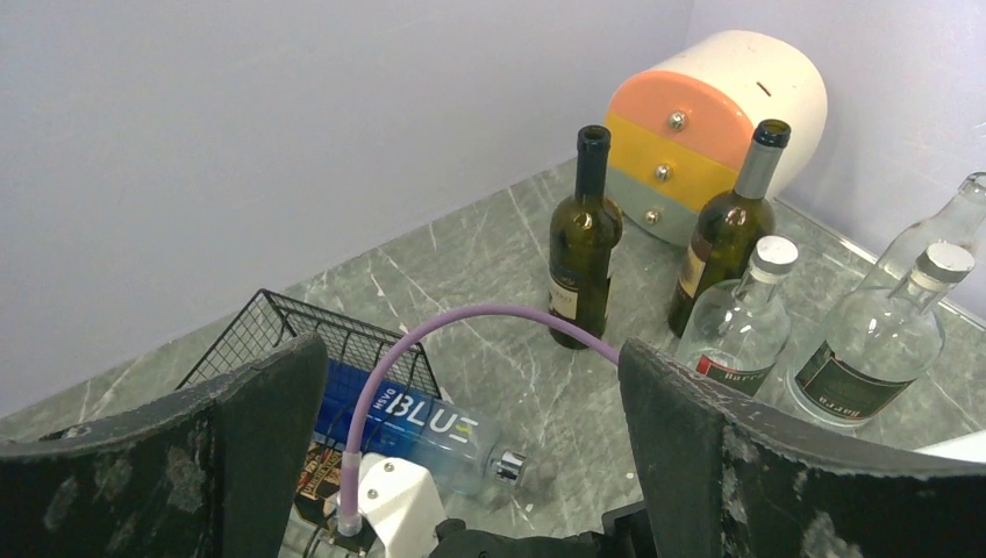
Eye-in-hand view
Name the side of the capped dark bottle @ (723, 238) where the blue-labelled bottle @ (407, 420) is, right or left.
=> Left
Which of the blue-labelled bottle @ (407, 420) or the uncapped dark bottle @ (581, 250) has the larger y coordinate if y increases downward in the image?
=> The blue-labelled bottle
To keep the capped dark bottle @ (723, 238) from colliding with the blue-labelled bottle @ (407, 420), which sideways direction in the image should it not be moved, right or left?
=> Left
